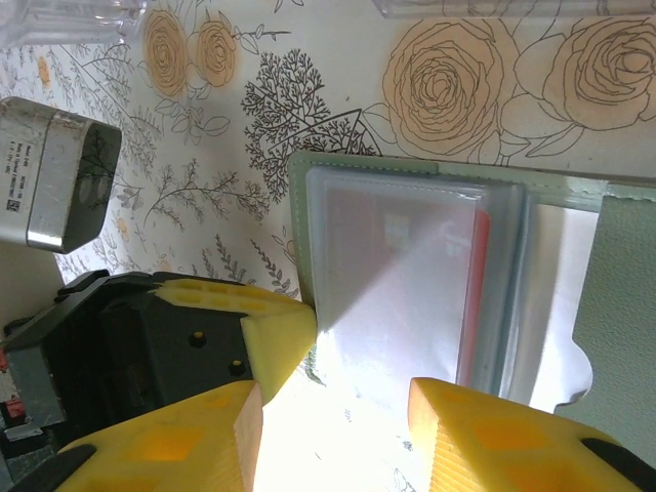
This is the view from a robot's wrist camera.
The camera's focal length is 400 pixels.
**Question:** sideways + vertical offset from gripper axis to the credit cards near x=478, y=298
1) right: 41 millimetres, then up: 10 millimetres
2) left: 41 millimetres, then up: 10 millimetres
**Answer:** 1)

**Question:** which way in the cam pic up or down so the jaws face the card holder near x=299, y=205
1) up
2) down
**Answer:** 1)

**Question:** teleop check: sideways distance from claw to the card holder near x=299, y=205? A rough figure will do.
**Answer:** left: 13 millimetres

**Question:** would 100 millimetres of forward travel leave the gripper short of the card holder near x=299, y=205
1) Yes
2) No
**Answer:** 2)

